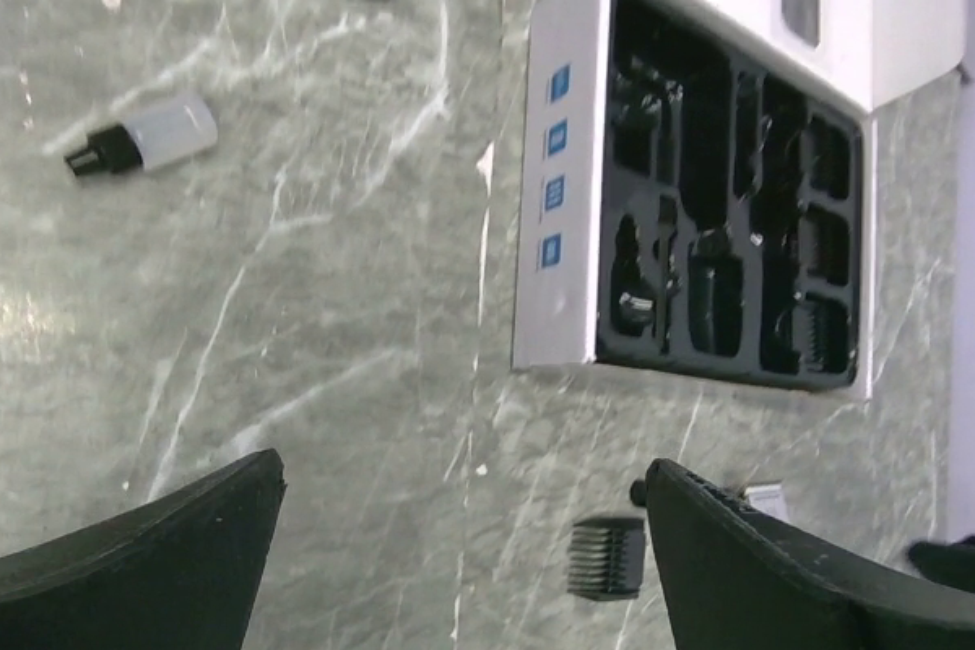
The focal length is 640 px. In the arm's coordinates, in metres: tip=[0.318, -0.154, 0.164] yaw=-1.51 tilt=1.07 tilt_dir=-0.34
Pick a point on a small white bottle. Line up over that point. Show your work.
Small white bottle: pixel (176, 129)
Going straight down, the gripper lands at: (269, 450)
Offset right in the image ≈ -0.045 m
Offset up in the image ≈ 0.124 m
Image right, in the arm's axes = (cos(yaw), sin(yaw)) = (cos(-1.51), sin(-1.51)) = (0.061, -0.998)
Image up, in the arm's axes = (-sin(yaw), cos(yaw)) = (0.998, 0.061)
Move = offset right × image right + offset up × image up = -0.045 × (0.061, -0.998) + 0.124 × (0.998, 0.061) = (0.121, 0.052) m
Goal = tip + move = (0.318, -0.154) + (0.121, 0.052) = (0.439, -0.102) m
Length of the move = √(0.121² + 0.052²) = 0.132 m
Lined up already (within 0.02 m)? 0.132 ≥ 0.02, so no
